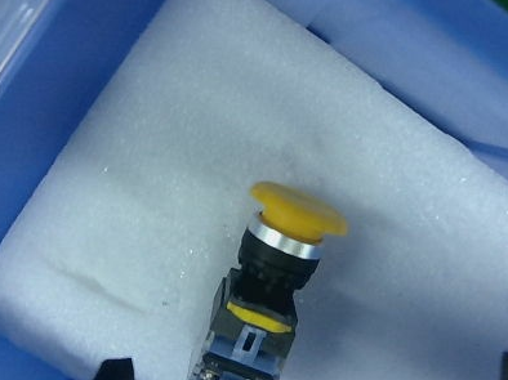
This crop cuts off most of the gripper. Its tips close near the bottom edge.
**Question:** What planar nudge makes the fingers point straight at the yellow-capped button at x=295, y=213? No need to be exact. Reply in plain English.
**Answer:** 0 cm left and 3 cm up to line up with the yellow-capped button at x=295, y=213.

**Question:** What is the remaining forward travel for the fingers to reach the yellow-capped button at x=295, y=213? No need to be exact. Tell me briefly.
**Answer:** 6 cm from the fingertips.

